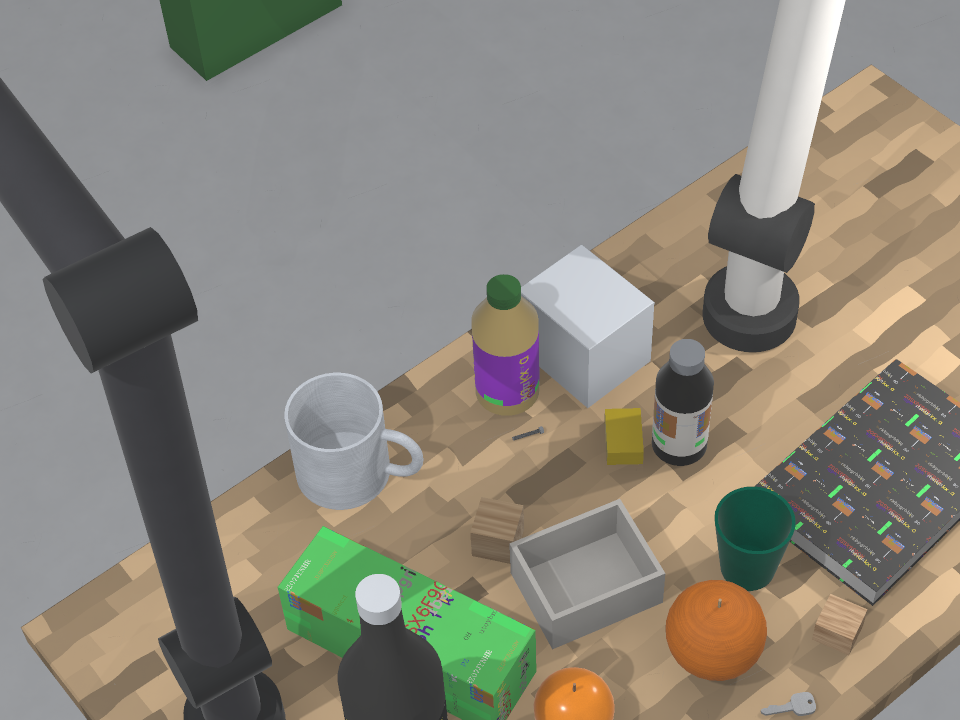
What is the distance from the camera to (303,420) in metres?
1.644

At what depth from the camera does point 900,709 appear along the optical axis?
2349 millimetres

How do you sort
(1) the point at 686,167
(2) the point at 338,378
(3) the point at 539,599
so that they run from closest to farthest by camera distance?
1. (3) the point at 539,599
2. (2) the point at 338,378
3. (1) the point at 686,167

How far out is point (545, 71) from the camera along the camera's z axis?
3.092 meters

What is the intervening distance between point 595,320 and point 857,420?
0.825 feet

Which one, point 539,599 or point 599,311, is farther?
point 599,311

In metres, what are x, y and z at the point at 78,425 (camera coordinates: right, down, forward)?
(-0.582, 0.095, 2.670)

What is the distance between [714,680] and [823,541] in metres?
0.167

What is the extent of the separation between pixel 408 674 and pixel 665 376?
0.416 m

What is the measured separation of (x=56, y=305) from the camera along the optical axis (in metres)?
1.038

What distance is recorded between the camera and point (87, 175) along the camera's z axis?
297.9 centimetres

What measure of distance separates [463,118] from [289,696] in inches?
65.07

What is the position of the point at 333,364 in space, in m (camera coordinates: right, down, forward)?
(-0.217, 0.007, 2.723)

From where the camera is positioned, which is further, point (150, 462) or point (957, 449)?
point (957, 449)

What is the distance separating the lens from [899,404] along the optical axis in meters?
1.661

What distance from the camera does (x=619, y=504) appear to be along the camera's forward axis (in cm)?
157.6

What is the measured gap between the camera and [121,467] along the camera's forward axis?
2622mm
